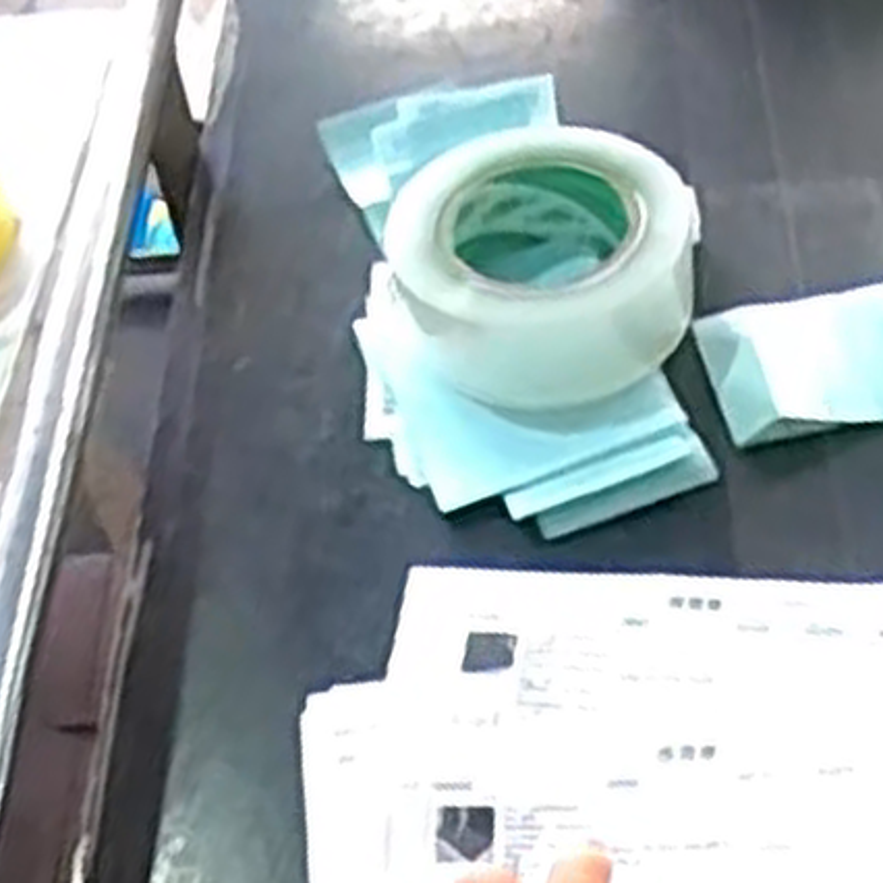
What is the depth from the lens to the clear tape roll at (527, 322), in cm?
67.0
